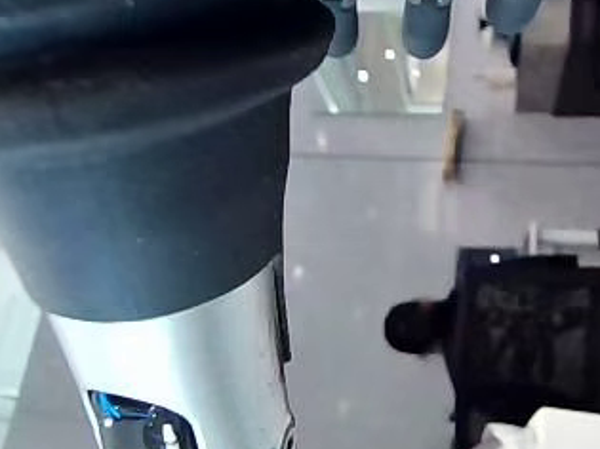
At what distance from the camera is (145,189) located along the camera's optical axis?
6.2 cm

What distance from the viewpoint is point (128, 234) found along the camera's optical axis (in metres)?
0.065

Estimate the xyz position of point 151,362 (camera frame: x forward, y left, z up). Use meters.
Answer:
(0.078, 0.019, -0.018)

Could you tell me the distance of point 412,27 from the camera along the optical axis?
189 millimetres

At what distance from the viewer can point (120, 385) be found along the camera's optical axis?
0.264 ft

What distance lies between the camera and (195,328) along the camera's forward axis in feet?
0.250

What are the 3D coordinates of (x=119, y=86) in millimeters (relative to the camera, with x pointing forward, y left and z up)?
(52, 16, 12)

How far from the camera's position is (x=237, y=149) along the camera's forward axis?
0.216 ft

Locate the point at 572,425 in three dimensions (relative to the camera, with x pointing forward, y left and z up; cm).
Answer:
(47.0, -22.2, -16.3)

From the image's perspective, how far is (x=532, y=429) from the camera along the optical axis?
49.2 cm

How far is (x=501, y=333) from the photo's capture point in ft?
3.932

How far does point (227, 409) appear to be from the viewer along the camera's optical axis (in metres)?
0.085
